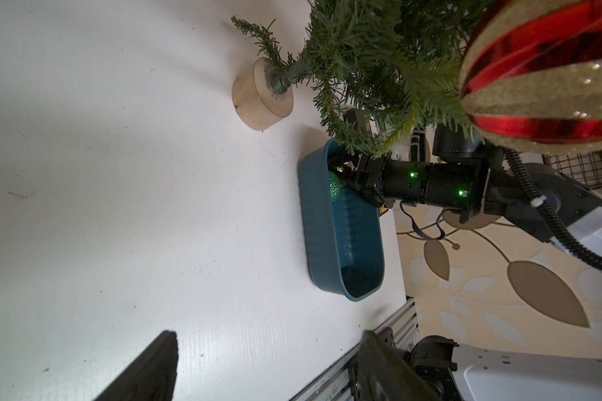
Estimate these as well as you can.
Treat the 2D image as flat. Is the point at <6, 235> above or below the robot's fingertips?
above
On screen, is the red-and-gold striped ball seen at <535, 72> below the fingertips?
no
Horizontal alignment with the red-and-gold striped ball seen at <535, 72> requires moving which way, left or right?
right
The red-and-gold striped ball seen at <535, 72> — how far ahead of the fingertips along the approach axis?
3.8 cm
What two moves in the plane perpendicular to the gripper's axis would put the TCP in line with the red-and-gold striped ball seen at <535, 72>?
10.0 cm to the right; 9.2 cm up
